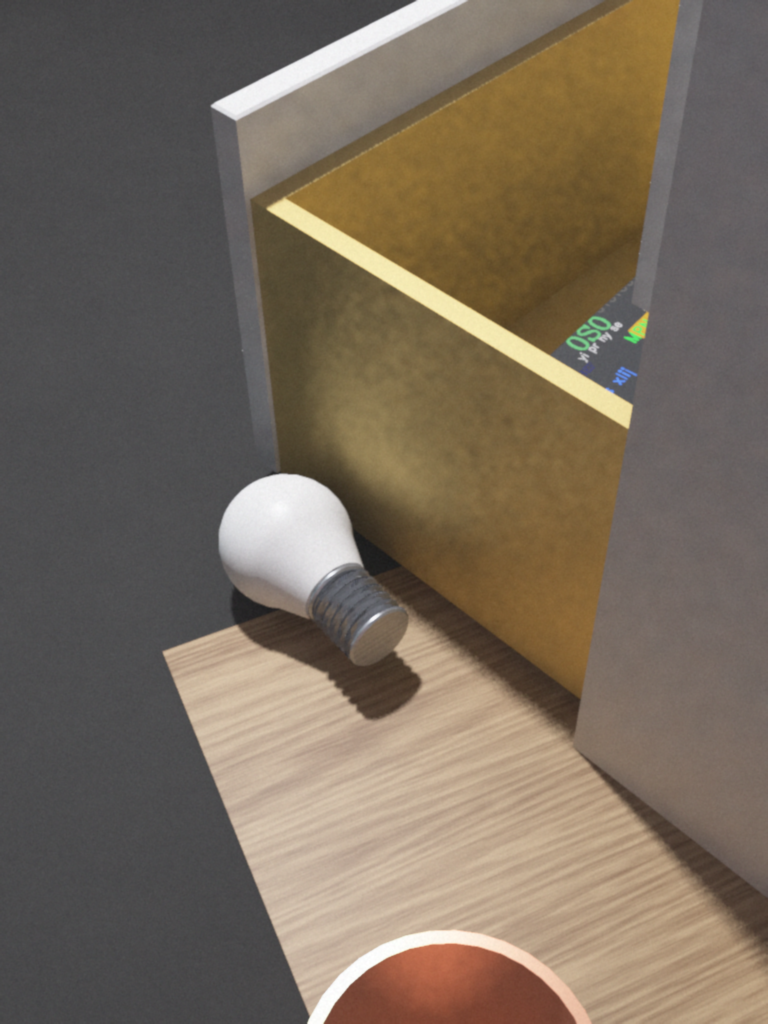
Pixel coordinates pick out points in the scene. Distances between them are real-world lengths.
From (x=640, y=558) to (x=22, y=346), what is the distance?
1.112ft

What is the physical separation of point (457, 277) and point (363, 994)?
298 millimetres

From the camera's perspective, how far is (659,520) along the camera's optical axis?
0.330 metres

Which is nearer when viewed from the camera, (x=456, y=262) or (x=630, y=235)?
(x=456, y=262)

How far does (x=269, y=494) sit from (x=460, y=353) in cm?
10.2

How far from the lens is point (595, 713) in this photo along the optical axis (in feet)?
1.338

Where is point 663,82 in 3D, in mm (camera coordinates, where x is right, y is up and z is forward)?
(120, 184, 547)

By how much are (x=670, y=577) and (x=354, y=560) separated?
0.135 metres

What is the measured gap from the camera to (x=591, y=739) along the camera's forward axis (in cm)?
41.9

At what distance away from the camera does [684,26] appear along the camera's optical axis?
25.5cm

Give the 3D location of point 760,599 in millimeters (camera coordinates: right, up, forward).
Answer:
(94, -22, 318)

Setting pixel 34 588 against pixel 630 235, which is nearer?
pixel 34 588

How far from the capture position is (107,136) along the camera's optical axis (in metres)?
0.691

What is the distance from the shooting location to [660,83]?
54.6 cm

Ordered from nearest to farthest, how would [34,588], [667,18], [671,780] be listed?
[671,780]
[34,588]
[667,18]

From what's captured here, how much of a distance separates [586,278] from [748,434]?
30.7 cm

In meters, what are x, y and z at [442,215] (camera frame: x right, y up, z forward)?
(0.022, 0.112, 0.481)

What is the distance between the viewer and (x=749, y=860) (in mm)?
389

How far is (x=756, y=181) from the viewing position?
0.250 m

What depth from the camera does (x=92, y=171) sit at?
668 millimetres

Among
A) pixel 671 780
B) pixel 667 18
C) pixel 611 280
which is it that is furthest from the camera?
pixel 611 280

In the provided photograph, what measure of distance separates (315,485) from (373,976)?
197mm

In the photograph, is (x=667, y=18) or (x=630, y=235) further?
(x=630, y=235)
